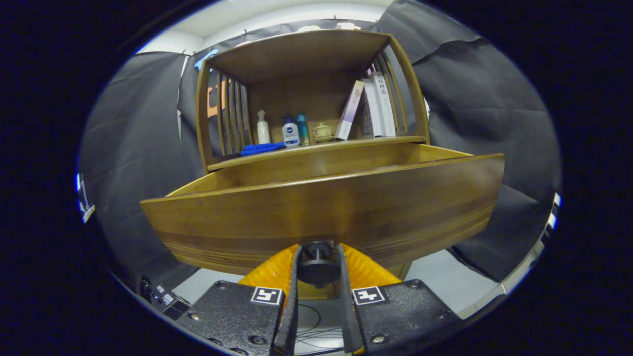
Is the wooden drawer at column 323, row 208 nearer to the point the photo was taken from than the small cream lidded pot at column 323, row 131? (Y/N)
Y

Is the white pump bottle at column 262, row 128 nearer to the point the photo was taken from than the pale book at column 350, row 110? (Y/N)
N

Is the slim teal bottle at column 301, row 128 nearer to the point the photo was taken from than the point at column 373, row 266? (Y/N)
N

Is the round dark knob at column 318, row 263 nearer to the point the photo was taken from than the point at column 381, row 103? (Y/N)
Y

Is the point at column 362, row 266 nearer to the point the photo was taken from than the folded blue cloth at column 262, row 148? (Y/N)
Y

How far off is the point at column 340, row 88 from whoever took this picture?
Roughly 61.2 centimetres.

